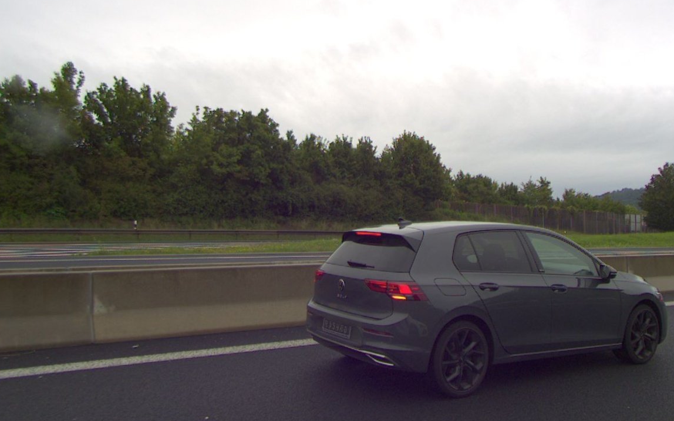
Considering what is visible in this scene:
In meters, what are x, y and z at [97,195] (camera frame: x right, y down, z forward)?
(-18.22, -1.06, 43.56)

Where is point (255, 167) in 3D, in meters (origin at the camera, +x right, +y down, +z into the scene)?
(-7.28, -3.69, 51.03)

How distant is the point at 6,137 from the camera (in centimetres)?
3928

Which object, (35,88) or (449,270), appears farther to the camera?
(35,88)

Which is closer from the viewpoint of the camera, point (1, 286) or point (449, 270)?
point (449, 270)

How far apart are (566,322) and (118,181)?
42164 mm

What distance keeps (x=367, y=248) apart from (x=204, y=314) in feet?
11.1

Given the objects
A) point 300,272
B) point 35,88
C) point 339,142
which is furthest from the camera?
point 339,142

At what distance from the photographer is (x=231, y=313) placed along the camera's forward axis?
7.50 metres

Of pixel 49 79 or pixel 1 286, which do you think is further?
pixel 49 79

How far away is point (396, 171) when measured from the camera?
6906cm

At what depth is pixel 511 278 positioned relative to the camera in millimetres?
5294

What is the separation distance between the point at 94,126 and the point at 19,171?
23.9 feet

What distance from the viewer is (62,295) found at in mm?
6505

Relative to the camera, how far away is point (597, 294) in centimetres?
594

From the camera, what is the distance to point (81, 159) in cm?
4463

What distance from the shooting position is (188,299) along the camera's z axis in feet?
24.1

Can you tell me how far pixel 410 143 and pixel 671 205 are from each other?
2957 centimetres

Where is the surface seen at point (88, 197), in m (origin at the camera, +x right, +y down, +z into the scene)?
(-18.38, -0.92, 42.28)

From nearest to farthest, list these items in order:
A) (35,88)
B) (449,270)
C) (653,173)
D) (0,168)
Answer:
(449,270)
(0,168)
(35,88)
(653,173)

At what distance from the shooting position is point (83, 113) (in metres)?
43.6

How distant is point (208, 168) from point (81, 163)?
10297 mm

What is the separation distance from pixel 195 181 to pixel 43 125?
12.4 m
